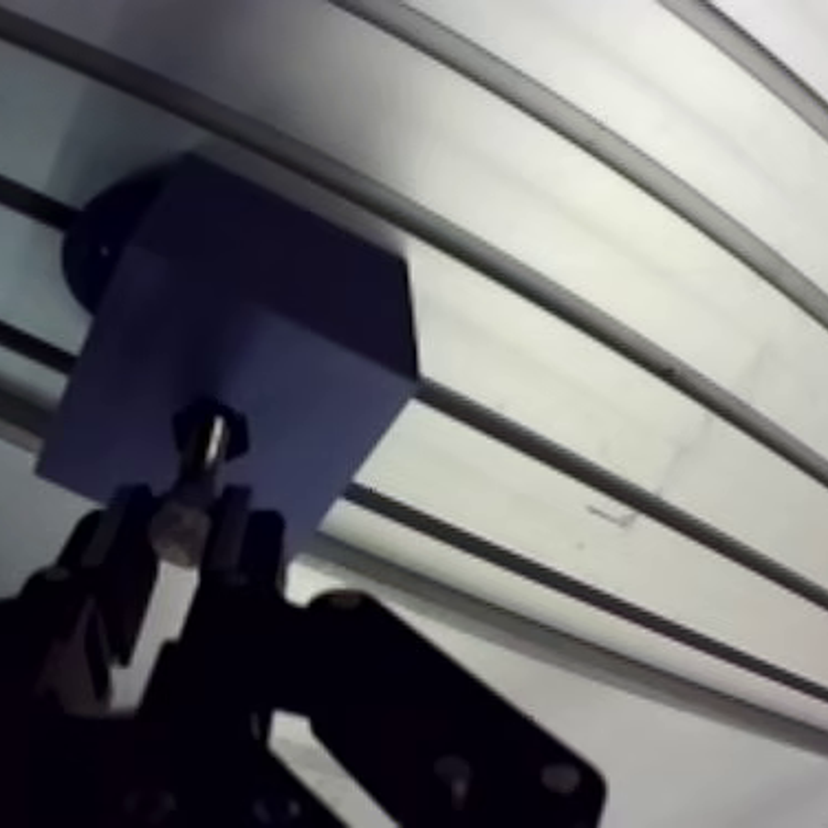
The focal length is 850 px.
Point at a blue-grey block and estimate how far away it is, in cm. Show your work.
Location: (256, 302)
Endpoints: (97, 305), (375, 442)
Size in pixels = sqrt((375 - 97)^2 + (442 - 305)^2) = 310 px
Actual size ≈ 7.4 cm
Depth = focal length * actual size / size in pixels = 850 * 7.4 / 310 = 20.3 cm
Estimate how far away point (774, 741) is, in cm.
38.4
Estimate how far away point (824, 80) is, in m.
0.21
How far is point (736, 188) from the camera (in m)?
0.23
